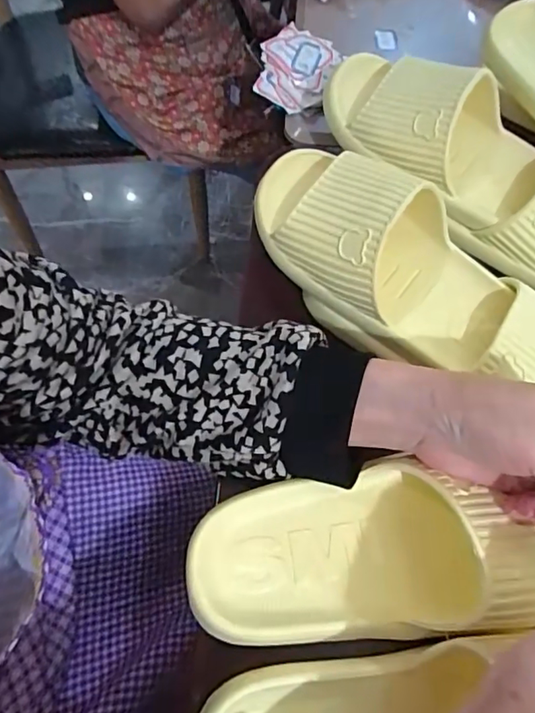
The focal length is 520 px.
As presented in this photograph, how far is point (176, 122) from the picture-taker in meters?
0.846

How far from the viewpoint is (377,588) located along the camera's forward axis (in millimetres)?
325

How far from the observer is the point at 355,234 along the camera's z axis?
336 mm

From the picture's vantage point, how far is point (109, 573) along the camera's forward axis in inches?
20.83

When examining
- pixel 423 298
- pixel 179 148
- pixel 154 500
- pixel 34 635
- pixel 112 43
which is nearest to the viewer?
pixel 423 298

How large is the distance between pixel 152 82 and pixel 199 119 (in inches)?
3.67

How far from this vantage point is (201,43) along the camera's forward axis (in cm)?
81.5

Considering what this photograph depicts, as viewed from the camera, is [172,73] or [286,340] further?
[172,73]

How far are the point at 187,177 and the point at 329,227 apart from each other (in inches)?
44.99

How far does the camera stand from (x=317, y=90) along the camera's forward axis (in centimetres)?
50.3

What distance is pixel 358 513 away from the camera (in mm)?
337

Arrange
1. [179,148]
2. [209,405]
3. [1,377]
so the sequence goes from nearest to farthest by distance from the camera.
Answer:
1. [1,377]
2. [209,405]
3. [179,148]

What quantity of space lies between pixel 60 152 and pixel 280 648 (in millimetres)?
949

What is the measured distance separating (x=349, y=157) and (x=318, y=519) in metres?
0.253

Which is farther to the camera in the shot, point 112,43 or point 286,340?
point 112,43

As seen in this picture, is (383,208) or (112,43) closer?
(383,208)

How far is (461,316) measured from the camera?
37.2 centimetres

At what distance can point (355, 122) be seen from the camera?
42.1 centimetres

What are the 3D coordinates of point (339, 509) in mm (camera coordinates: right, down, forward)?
(45, 92, 337)

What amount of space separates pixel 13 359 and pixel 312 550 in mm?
205

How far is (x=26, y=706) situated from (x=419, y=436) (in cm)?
35.9

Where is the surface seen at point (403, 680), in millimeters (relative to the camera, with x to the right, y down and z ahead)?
(73, 169, 297)

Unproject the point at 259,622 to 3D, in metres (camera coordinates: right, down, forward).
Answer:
(-0.004, 0.143, 0.304)
